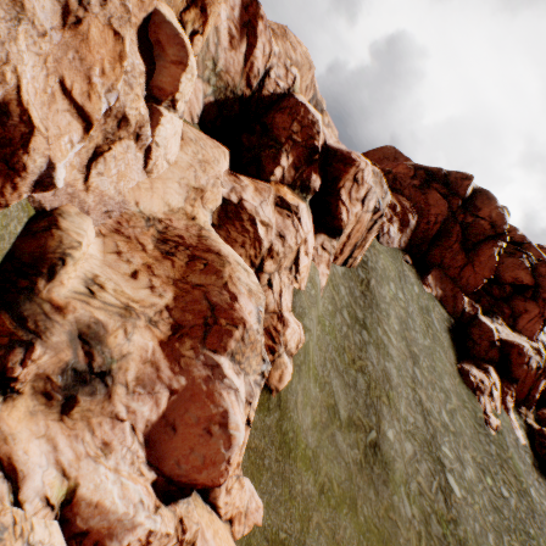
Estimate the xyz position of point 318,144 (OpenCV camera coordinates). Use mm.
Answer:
(2304, -6690, 20270)

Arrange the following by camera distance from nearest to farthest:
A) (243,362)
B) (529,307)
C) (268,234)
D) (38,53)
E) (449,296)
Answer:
1. (38,53)
2. (243,362)
3. (268,234)
4. (449,296)
5. (529,307)

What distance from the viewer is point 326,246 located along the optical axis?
22.5 meters

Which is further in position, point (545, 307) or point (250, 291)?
point (545, 307)

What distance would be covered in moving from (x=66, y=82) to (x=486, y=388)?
4104cm

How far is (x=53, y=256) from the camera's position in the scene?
7.64 meters

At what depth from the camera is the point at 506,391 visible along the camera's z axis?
4036 centimetres

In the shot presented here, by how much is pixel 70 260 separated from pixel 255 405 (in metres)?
6.01

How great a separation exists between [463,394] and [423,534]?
17.2m

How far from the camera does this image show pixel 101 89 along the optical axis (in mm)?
6868

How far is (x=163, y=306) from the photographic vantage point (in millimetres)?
9492

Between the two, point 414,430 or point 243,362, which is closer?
point 243,362

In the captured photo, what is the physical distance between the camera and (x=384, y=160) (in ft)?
202

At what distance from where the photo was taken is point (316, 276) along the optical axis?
21.1 meters

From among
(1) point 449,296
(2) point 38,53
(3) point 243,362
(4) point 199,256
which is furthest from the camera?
(1) point 449,296

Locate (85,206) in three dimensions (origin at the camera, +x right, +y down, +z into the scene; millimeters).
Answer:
(-4716, -1678, 9447)

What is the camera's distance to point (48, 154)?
6254 mm

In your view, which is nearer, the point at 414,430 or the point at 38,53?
the point at 38,53

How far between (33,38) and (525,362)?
47747 millimetres

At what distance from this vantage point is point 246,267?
11.9m

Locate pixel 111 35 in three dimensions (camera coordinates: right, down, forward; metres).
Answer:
(-2.84, -4.15, 6.54)

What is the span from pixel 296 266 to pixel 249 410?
9635mm

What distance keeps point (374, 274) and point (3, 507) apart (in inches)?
1076
